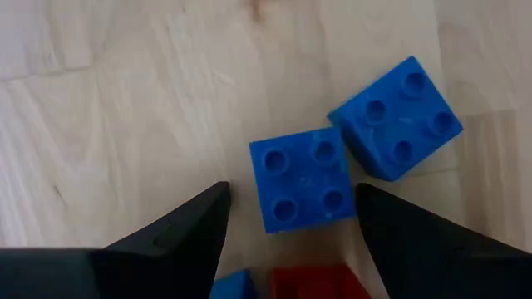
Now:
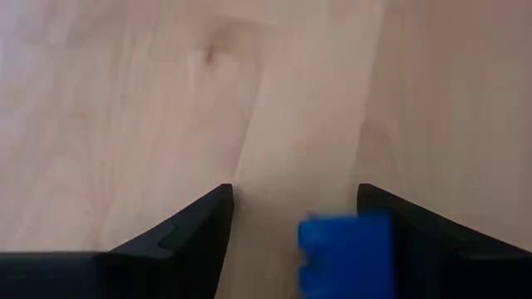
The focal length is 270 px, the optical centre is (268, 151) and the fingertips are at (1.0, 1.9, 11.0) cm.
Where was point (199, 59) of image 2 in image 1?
[247, 18]
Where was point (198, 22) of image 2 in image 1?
out of view
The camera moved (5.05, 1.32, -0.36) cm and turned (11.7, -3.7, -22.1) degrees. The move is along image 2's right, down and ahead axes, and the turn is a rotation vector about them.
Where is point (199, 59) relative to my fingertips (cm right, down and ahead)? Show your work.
Same point in image 1: (247, 18)
Lens distortion: small
With the camera's turn undone = (247, 18) rotated by (-11.7, 3.7, 22.1) degrees = (303, 85)
Parallax in x = 303 − 199 = 104 px
Pixels from centre = 303 − 268 = 35 px
Depth = (focal length × move right − pixels from centre × move ahead) ÷ parallax = (270 × 5.05 − 35 × (-0.36)) ÷ 104 = (1363.5 − (-12.6)) ÷ 104 = 1376.1 ÷ 104 = 13.2 cm
Right of the camera = (x − centre x) × depth ÷ focal length = (199 − 268) × 13.2 ÷ 270 = -3.4 cm
Down from the camera = (y − centre y) × depth ÷ focal length = (59 − 151) × 13.2 ÷ 270 = -4.5 cm
From the fingertips = (right, down, depth) − fingertips = (-3.4, -4.5, 13.2) − (1.0, 1.9, 11.0) = (-4.4, -6.4, 2.2) cm
If I closed now, would that point be between the fingertips? no
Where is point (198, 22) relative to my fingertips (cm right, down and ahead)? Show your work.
Same point in image 1: out of view, so can't triangulate
Depth ≈ 13.8 cm
Right of the camera = (x − centre x) × depth ÷ focal length = (198 − 268) × 13.8 ÷ 270 = -3.6 cm
Down from the camera = (y − centre y) × depth ÷ focal length = (22 − 151) × 13.8 ÷ 270 = -6.6 cm
From the fingertips = (right, down, depth) − fingertips = (-3.6, -6.6, 13.8) − (1.0, 1.9, 11.0) = (-4.6, -8.5, 2.8) cm
If I closed now, would that point be between the fingertips? no
